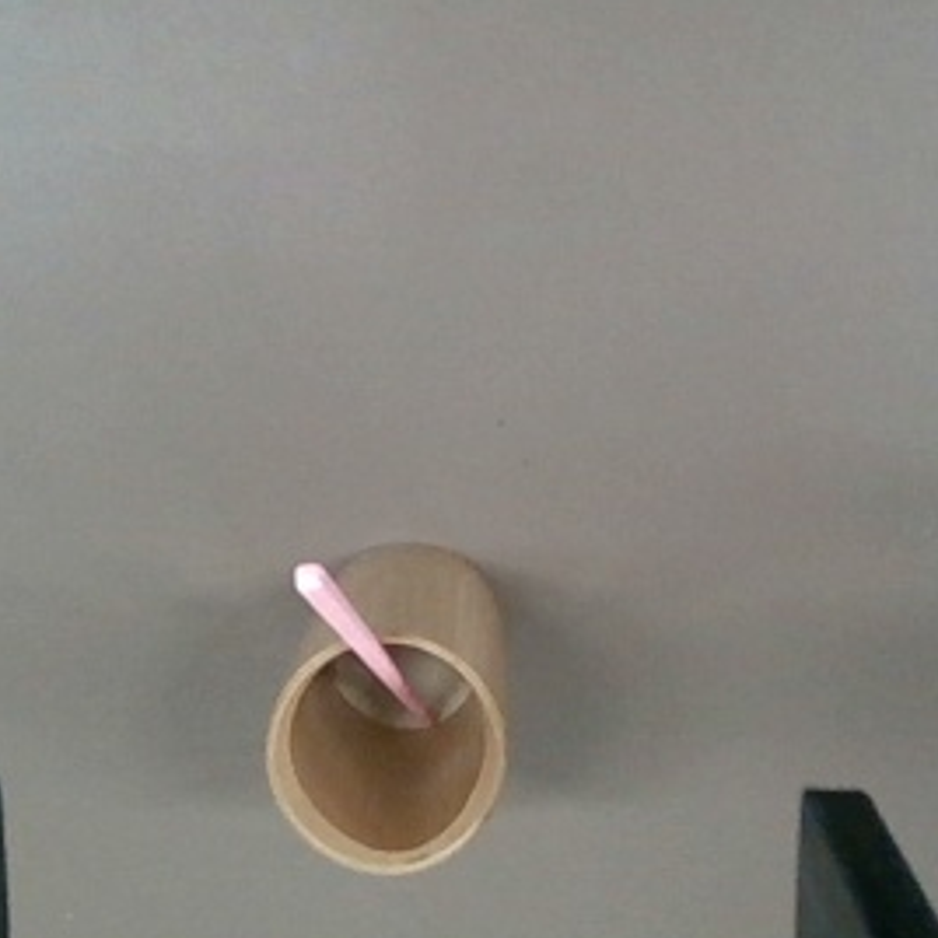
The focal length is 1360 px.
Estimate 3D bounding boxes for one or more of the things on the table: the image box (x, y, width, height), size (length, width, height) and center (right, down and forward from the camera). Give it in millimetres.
wooden cup: [266, 546, 242, 329], [89, 79, 125], [-23, 79, 522] mm

